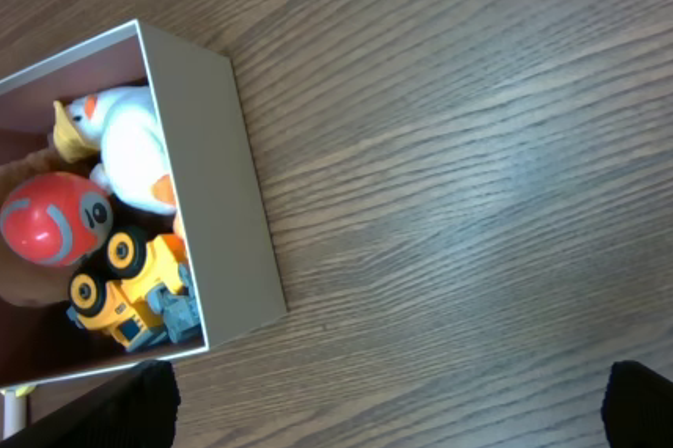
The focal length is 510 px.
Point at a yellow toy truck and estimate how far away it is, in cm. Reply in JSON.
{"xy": [129, 288], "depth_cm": 33.0}
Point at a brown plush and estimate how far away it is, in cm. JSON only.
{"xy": [32, 285], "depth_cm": 34.1}
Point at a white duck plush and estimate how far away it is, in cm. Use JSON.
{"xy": [112, 118], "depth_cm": 32.7}
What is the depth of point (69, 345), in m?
0.39
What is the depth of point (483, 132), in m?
0.32
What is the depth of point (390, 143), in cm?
34.0
